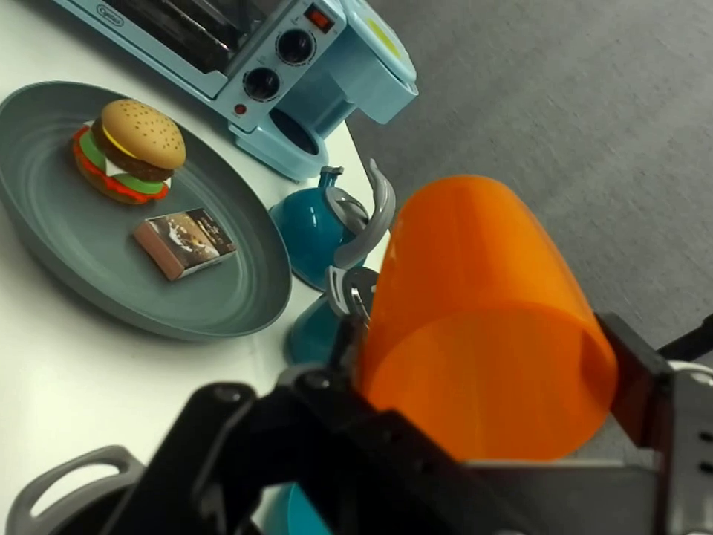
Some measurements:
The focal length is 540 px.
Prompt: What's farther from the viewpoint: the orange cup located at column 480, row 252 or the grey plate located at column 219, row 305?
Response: My answer is the grey plate.

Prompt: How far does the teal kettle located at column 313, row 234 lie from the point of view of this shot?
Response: I'd say 575 millimetres.

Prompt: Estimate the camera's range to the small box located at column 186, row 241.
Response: Somewhere near 428 millimetres.

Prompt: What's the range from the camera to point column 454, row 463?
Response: It's about 88 millimetres away.

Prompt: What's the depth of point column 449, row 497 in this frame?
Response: Around 78 millimetres.

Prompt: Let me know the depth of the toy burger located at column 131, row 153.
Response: I'd say 405 millimetres.

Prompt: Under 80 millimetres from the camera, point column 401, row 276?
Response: No

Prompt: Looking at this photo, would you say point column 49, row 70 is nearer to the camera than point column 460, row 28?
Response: Yes

